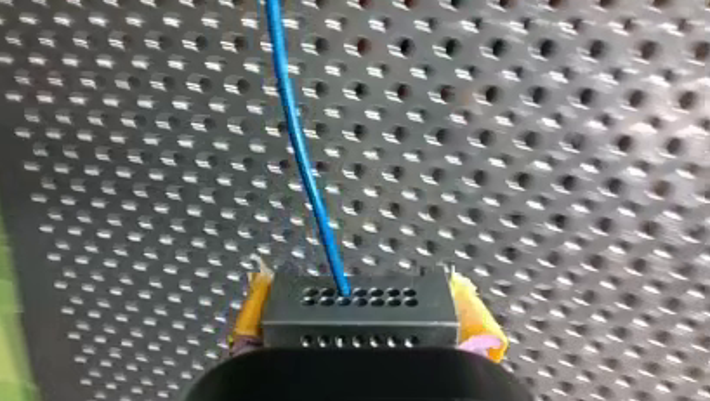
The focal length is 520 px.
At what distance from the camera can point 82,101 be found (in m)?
0.283

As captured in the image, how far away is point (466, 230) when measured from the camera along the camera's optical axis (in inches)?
10.44

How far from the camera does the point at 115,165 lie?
29.2cm

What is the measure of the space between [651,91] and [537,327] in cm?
13.0

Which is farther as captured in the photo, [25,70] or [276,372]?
[25,70]

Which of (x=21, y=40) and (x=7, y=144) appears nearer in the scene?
(x=21, y=40)

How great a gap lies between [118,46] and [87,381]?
241mm

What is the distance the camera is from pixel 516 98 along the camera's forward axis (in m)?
0.237

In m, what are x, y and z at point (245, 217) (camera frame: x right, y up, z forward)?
(-0.061, -0.010, 0.289)

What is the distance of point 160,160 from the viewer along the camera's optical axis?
286 mm

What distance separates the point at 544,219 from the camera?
0.838 ft

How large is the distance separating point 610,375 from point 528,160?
0.131 meters

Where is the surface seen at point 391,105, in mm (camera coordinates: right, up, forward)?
(17, 45, 249)

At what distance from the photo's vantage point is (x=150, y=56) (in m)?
0.264

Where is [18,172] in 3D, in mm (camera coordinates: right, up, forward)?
(-197, 16, 307)

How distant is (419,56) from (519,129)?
0.057 m

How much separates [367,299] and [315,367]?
0.096 ft

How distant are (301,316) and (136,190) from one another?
22.5 cm

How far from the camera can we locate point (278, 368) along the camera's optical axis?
0.083 metres

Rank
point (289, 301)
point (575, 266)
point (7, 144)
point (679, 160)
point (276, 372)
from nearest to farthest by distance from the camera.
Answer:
1. point (276, 372)
2. point (289, 301)
3. point (679, 160)
4. point (575, 266)
5. point (7, 144)

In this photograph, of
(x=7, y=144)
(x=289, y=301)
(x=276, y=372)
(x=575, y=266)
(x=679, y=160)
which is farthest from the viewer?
(x=7, y=144)

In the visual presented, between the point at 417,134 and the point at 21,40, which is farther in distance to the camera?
the point at 21,40

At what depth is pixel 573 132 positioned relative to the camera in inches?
9.34
